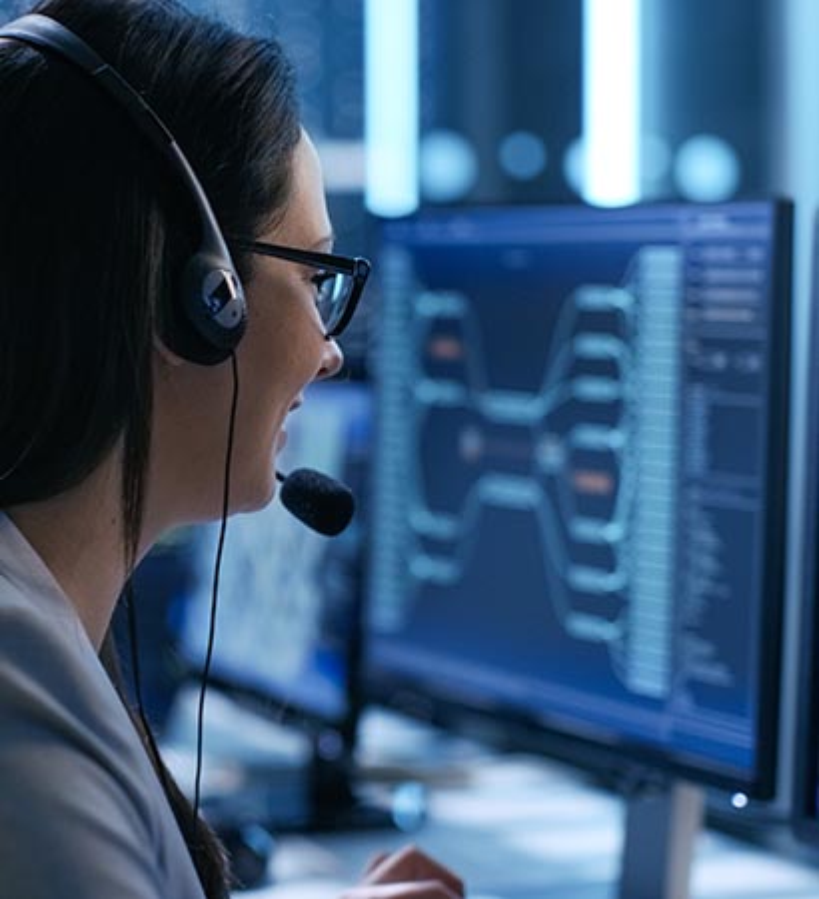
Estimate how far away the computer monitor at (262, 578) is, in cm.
225.5
